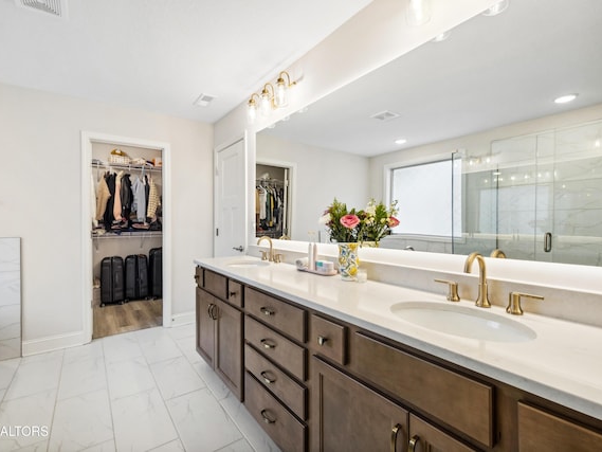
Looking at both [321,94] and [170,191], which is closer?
[321,94]

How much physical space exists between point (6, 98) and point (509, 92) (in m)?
3.63

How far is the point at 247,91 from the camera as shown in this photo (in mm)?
2685

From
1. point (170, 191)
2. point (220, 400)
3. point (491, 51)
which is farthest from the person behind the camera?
point (170, 191)

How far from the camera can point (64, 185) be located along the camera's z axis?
8.78 feet

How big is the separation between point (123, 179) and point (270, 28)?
310cm

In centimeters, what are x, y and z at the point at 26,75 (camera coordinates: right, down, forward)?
(-224, -122, 231)

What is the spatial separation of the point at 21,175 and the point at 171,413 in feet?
7.95

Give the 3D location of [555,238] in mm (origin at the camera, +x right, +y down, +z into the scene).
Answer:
(931, 47, 1105)

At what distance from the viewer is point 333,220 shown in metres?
1.81

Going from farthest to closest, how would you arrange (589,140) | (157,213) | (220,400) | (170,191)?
(157,213)
(170,191)
(220,400)
(589,140)

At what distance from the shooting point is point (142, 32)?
6.05 ft

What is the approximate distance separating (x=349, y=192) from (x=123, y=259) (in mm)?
3863

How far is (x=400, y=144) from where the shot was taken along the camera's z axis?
1620 mm

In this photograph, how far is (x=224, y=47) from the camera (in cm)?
202

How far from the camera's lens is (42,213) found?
2.59 m

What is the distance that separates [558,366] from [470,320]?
464 millimetres

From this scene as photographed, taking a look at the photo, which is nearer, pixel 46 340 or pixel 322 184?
pixel 322 184

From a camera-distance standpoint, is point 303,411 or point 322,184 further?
point 322,184

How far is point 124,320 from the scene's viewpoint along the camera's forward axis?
135 inches

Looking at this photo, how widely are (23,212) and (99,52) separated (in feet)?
5.20

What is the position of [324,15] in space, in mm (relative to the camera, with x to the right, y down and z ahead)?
(135, -1242, 1733)

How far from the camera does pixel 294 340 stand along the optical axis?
1300 mm
